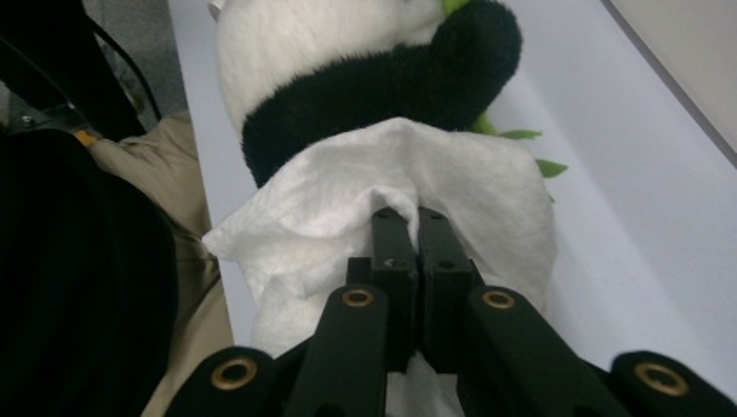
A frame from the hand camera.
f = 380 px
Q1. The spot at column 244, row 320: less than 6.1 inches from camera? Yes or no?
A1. No.

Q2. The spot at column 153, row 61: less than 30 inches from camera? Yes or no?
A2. No.

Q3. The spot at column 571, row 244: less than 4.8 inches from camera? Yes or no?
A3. No.

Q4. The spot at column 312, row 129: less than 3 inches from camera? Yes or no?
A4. No.

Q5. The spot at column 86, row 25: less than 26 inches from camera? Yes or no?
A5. Yes.

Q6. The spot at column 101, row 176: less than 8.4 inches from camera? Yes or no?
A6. No.

